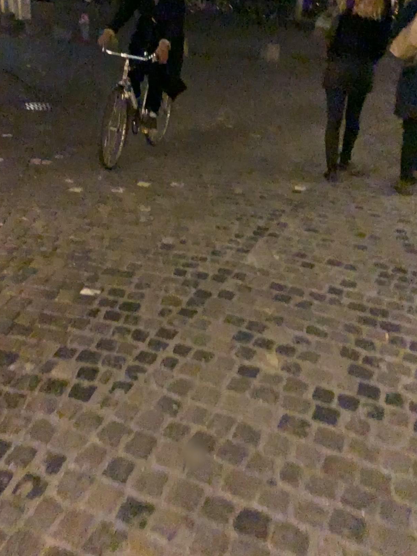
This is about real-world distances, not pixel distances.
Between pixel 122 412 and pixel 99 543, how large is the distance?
50cm

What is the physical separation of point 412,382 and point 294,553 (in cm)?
96

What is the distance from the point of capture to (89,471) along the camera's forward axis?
161cm

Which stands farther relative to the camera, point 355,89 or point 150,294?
point 355,89

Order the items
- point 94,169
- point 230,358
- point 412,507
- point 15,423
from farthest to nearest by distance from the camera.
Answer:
point 94,169
point 230,358
point 15,423
point 412,507

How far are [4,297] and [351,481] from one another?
170 centimetres

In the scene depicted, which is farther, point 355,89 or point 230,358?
point 355,89

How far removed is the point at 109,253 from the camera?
3.01m

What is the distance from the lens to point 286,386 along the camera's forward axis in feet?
6.69

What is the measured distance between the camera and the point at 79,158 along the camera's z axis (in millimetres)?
4851

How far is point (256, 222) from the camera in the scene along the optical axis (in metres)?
3.60

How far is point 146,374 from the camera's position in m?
2.06

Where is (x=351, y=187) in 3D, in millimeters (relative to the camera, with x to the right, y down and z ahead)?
(1177, -751, 4475)

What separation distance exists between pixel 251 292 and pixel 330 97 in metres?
2.34

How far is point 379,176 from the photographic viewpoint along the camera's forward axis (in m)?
4.74

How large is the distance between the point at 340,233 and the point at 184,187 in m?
1.34

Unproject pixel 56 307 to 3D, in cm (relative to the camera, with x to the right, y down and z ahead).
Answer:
(-69, 13, 245)

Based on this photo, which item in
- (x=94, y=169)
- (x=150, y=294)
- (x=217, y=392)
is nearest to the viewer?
(x=217, y=392)

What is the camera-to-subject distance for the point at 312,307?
2.61 meters

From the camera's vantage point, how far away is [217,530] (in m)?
1.45

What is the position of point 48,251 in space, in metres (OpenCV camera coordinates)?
(-0.89, -0.15, 3.01)

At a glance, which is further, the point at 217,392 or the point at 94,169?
the point at 94,169

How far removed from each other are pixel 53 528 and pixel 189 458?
1.42 feet
